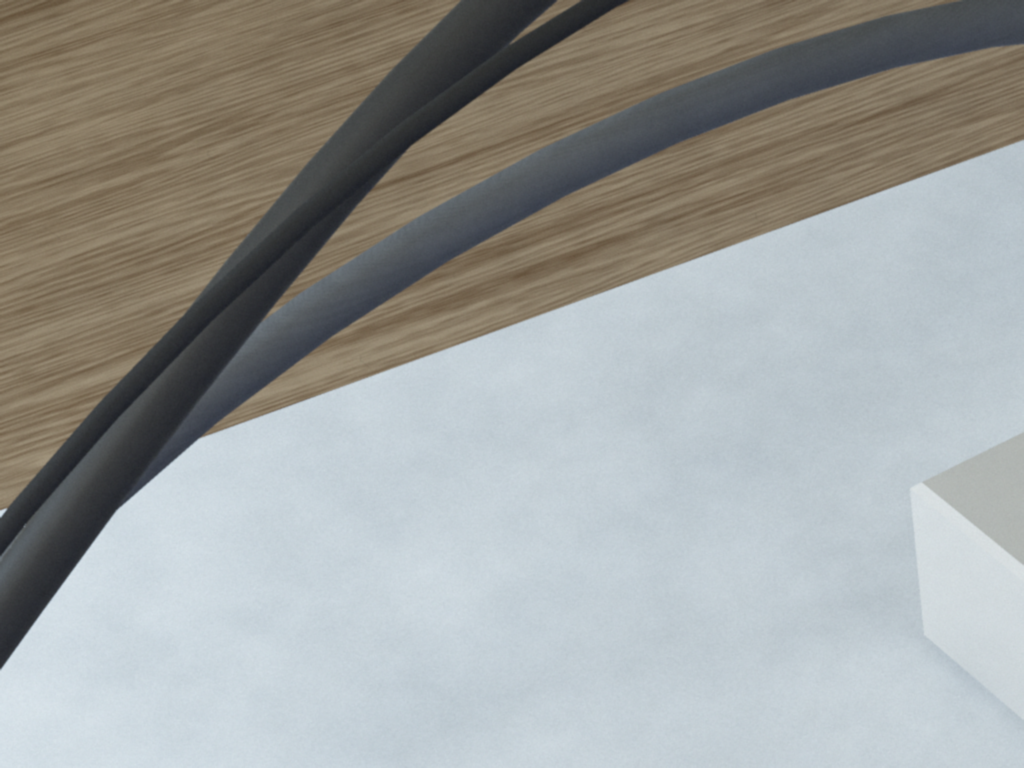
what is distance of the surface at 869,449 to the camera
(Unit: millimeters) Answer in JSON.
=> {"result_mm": 1131}
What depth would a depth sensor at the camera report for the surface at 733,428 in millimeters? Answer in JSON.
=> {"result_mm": 1145}
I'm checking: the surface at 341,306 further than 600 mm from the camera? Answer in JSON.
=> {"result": true}
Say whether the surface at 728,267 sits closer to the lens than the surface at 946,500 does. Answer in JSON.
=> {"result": false}
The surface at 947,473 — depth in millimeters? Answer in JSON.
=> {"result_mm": 1043}
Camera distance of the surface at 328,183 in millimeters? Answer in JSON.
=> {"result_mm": 768}
